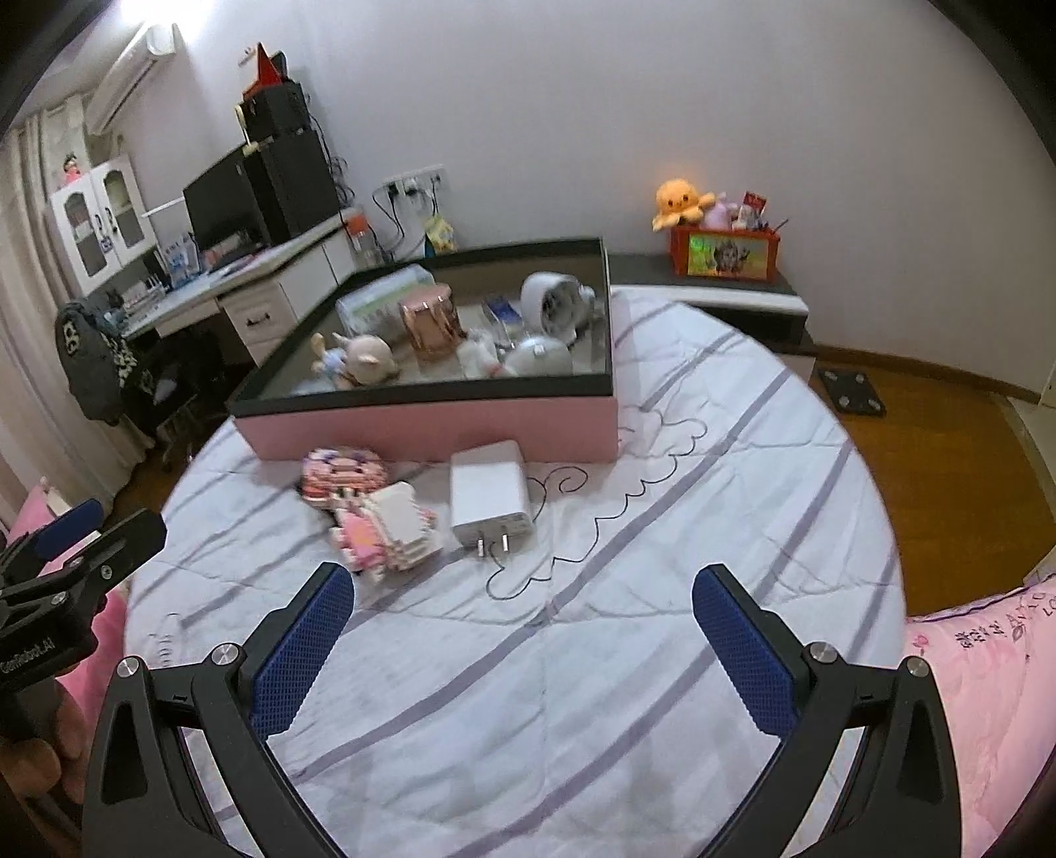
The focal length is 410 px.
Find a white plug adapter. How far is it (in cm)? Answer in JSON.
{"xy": [489, 490], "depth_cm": 20.6}
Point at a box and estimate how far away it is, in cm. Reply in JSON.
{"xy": [724, 254], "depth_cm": 97.3}
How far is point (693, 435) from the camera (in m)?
0.23
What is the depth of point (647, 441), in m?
0.23
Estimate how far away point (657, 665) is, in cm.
14.6
